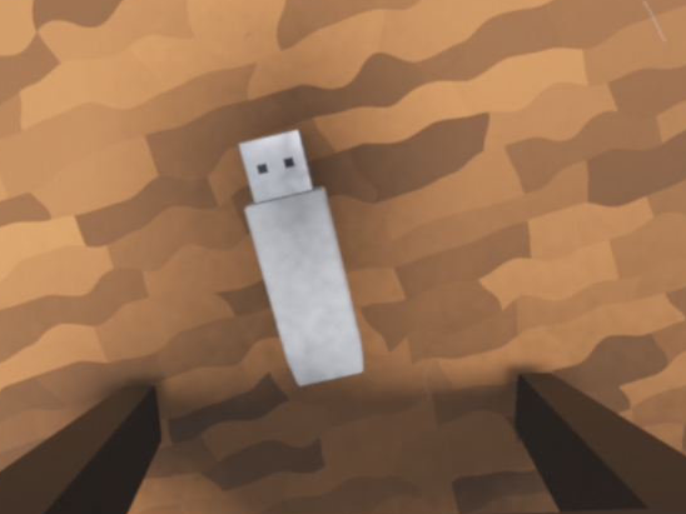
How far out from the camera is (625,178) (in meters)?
0.10

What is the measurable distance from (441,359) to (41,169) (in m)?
0.09

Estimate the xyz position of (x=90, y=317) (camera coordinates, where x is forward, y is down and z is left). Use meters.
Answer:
(0.108, 0.013, 0.055)

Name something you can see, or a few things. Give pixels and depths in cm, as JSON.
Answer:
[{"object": "plug", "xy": [301, 260], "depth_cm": 9.8}]

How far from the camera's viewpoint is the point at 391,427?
0.381ft

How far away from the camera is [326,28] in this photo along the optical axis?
0.311ft

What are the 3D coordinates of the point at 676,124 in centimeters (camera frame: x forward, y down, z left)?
(10.1, -2.7, -6.8)

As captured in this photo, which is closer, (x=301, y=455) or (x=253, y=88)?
(x=253, y=88)

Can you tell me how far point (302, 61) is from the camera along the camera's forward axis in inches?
3.79

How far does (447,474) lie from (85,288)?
9.3cm

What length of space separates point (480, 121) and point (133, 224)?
74mm

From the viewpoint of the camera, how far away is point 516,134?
101 mm

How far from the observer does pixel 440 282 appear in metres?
0.11

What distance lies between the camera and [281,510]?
0.12 metres

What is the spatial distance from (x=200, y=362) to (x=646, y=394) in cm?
10.3

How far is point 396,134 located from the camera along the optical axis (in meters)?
0.10
